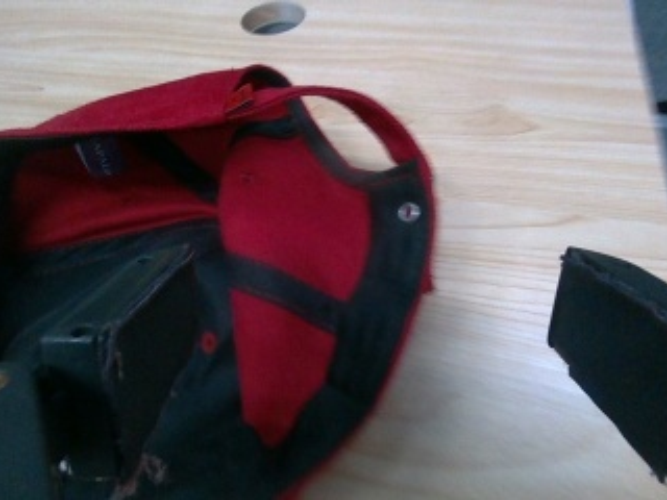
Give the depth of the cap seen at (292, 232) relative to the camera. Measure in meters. About 0.192 m.
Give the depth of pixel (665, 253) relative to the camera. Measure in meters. About 0.200 m.
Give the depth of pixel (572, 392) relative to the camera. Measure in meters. About 0.170 m.
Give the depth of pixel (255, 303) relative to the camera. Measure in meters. About 0.180 m.
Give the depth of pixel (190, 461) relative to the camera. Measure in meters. About 0.162 m.
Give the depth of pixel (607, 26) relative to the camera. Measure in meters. About 0.301 m.
